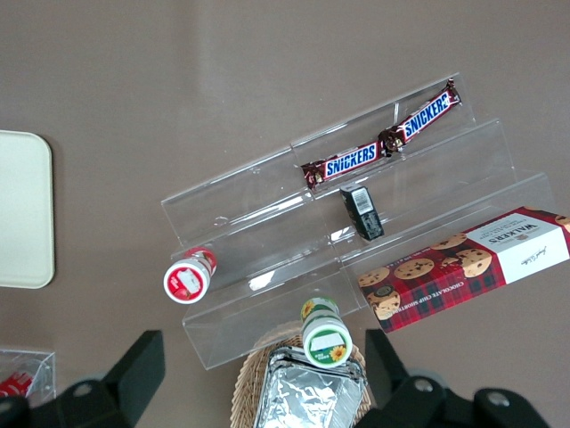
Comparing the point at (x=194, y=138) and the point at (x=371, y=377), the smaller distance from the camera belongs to the point at (x=371, y=377).
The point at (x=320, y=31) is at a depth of 54.3 cm.
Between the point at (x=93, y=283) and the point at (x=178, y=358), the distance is 19.3 cm.
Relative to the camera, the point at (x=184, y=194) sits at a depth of 56.9 cm.
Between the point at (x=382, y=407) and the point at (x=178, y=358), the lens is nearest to the point at (x=382, y=407).
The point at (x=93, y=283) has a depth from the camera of 59.3 cm.
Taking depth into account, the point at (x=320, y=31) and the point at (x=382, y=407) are 55.6 cm apart.
